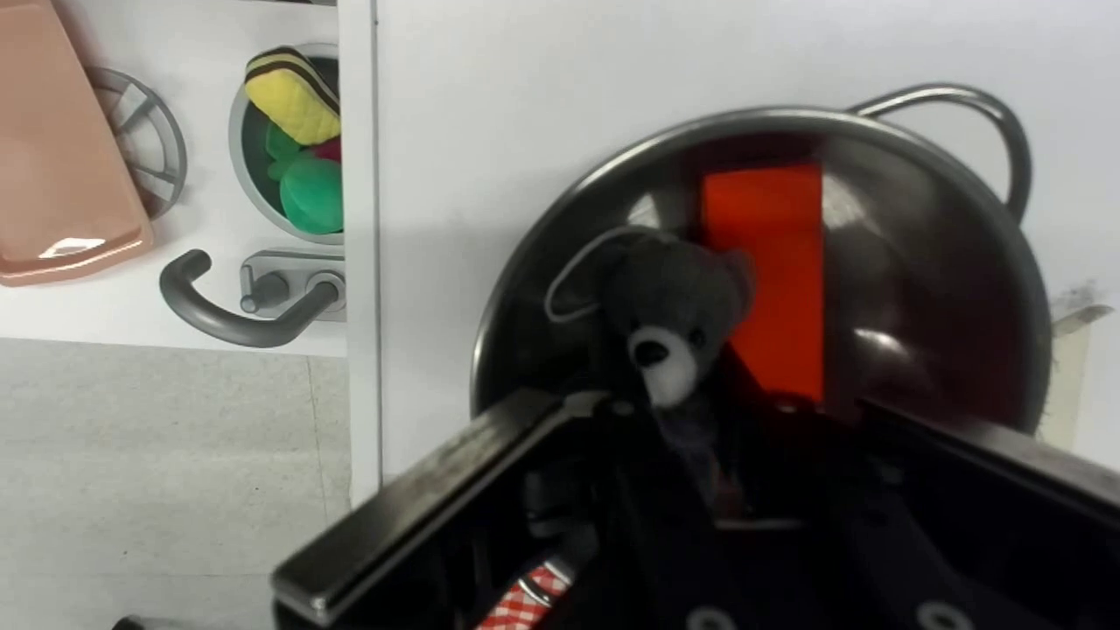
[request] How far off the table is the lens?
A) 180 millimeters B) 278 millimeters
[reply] A) 180 millimeters
